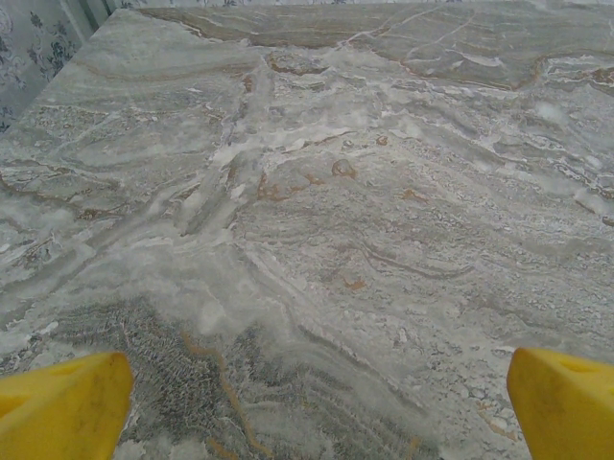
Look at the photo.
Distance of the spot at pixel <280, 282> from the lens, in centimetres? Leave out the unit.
17.5
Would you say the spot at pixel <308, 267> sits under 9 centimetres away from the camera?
Nope
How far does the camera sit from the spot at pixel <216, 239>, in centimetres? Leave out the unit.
19.2
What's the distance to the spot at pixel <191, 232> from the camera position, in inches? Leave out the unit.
7.7
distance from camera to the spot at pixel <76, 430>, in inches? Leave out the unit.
2.9
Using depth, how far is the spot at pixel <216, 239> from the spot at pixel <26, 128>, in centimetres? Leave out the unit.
18.2
